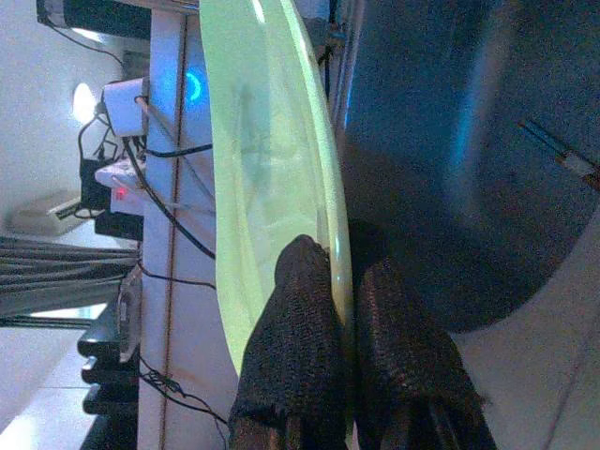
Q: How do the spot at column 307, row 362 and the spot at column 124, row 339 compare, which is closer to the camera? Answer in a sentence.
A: Comparing how far the spot at column 307, row 362 and the spot at column 124, row 339 are from the camera, the nearer is the spot at column 307, row 362.
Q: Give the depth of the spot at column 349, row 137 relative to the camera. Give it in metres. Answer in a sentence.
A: Measured from the camera, the spot at column 349, row 137 is 0.461 metres away.
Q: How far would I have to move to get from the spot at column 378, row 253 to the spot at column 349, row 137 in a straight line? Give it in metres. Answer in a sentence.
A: The real-world distance between the spot at column 378, row 253 and the spot at column 349, row 137 is approximately 0.401 metres.
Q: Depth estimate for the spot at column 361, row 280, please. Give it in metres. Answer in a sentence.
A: The spot at column 361, row 280 has a depth from the camera of 0.074 metres.
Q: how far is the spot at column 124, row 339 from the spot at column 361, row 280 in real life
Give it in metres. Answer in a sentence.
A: The real-world distance between the spot at column 361, row 280 and the spot at column 124, row 339 is approximately 0.546 metres.
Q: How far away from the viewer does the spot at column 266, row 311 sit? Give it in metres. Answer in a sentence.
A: The range from the camera to the spot at column 266, row 311 is 0.072 metres.
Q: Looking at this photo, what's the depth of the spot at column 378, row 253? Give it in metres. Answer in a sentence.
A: From the viewpoint of this photo, the spot at column 378, row 253 is 0.079 metres away.
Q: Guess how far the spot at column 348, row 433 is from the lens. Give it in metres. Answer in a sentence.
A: Along the camera's viewing axis, the spot at column 348, row 433 is 0.068 metres out.
